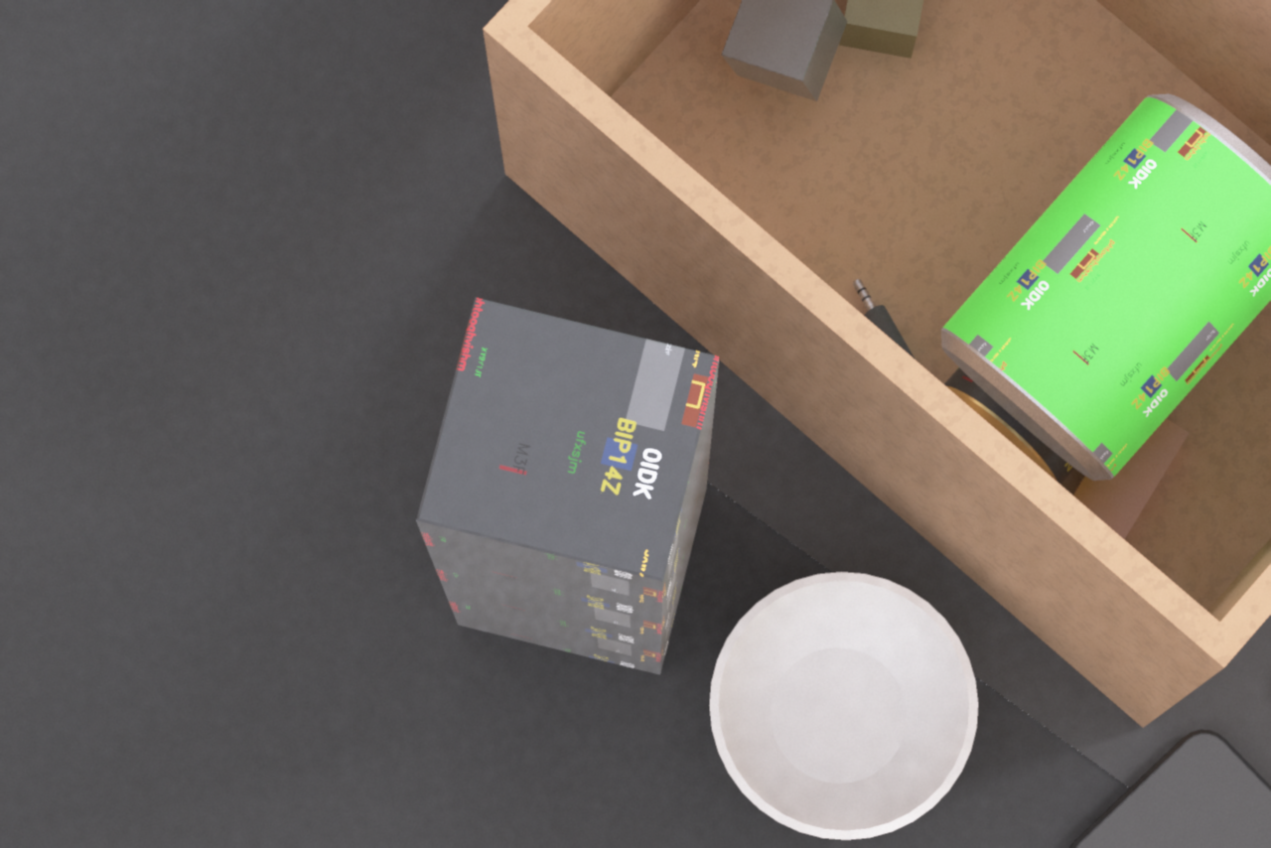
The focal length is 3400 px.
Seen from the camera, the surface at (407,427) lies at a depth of 47.6 inches.
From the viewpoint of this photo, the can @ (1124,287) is 42.4 inches away.
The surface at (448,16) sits 48.7 inches from the camera.
